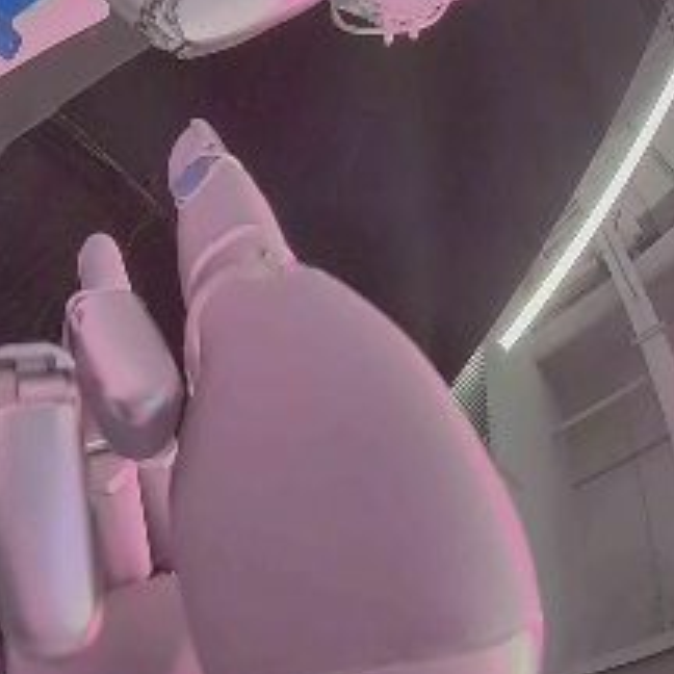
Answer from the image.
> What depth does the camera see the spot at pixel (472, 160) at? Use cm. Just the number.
95.9
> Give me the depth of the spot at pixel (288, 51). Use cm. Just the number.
79.8
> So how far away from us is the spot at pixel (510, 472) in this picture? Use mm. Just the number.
1886
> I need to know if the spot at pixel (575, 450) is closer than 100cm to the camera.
no
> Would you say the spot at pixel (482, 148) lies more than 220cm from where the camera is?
no
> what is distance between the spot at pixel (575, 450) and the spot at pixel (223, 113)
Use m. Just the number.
2.596
